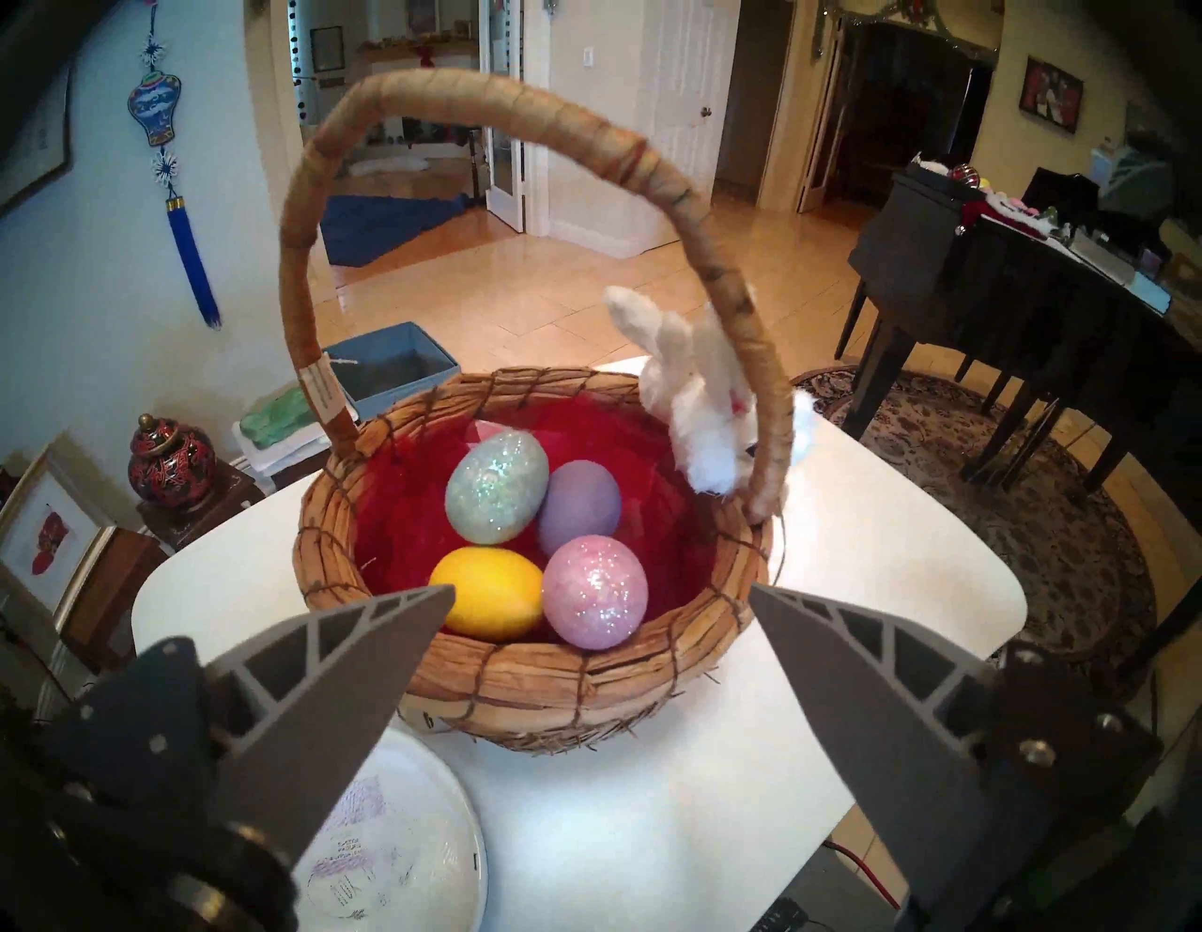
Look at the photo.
The physical width of the teal glitter egg at pixel x=498, y=483 comes out to 0.052 m.
The pink glitter egg at pixel x=594, y=584 measures 0.040 m across.
Of the brown wicker basket at pixel x=527, y=697 and the teal glitter egg at pixel x=498, y=483, nearest the camera position is the brown wicker basket.
A string stretched from the teal glitter egg at pixel x=498, y=483 to the purple egg at pixel x=582, y=503 would measure 0.039 m.
